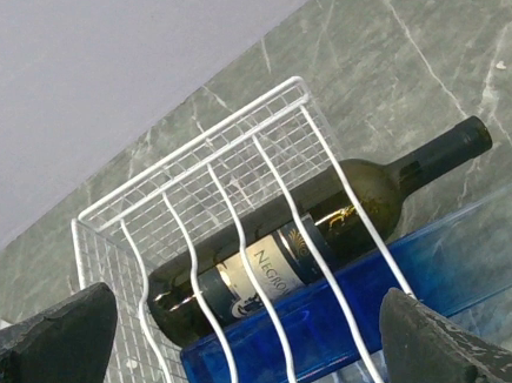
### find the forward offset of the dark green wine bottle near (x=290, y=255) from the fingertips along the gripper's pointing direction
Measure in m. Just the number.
0.148

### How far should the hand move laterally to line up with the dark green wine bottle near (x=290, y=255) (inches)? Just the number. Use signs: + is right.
0.8

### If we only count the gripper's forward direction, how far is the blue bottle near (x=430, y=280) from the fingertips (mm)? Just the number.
102

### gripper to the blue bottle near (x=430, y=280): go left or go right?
right

